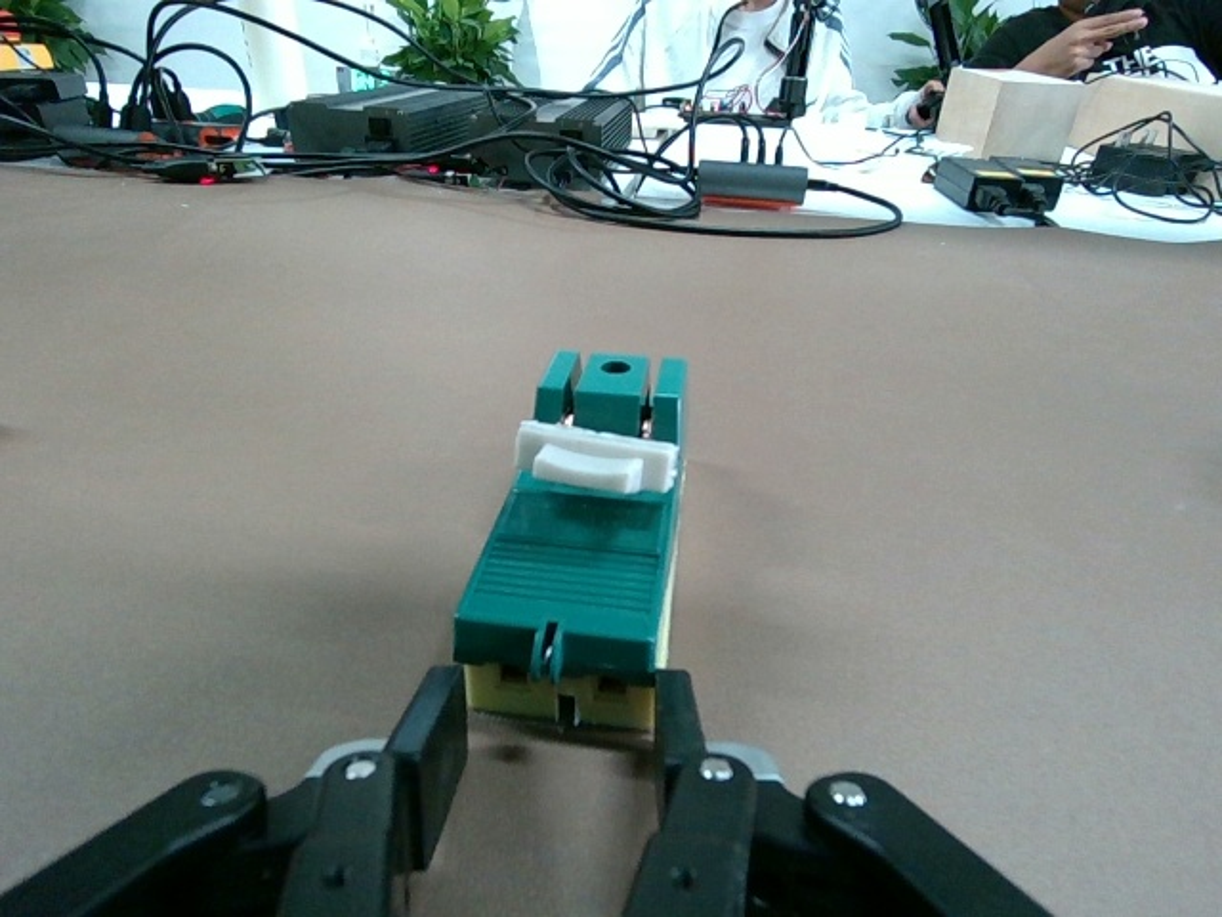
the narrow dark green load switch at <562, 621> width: 4.3 cm.
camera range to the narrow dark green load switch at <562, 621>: 15.3 cm.
